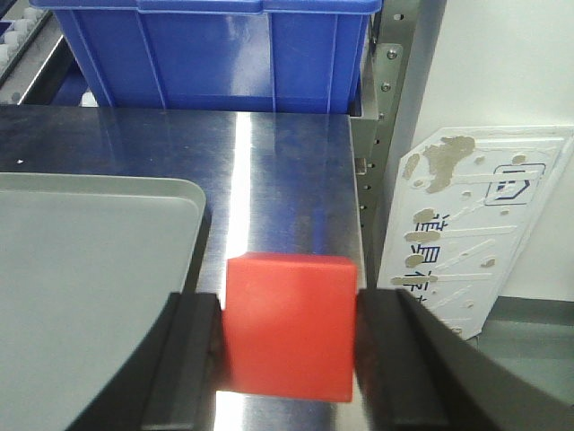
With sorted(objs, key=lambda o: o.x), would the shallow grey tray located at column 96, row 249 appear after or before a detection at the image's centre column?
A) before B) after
A
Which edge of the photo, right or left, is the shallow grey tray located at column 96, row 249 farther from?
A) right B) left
A
